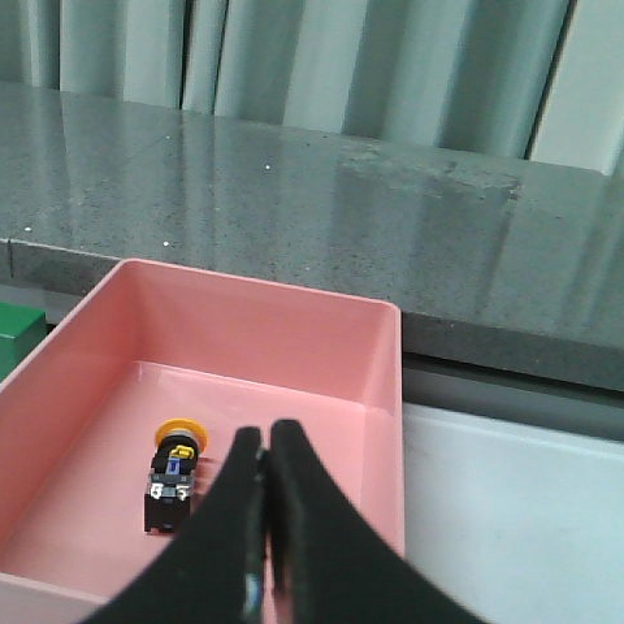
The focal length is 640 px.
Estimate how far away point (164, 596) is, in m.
0.065
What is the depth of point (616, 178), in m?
1.057
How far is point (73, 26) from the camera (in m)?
1.124
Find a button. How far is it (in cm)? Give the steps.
Position in the image: (172, 468)
Edges: (162, 534), (184, 420)
Span in the image = √((184 - 162)² + (534 - 420)²) = 116 px
Actual span ≈ 8.1 cm
Depth = focal length · actual span / span in the image = 640 · 8.1 / 116 = 44.7 cm
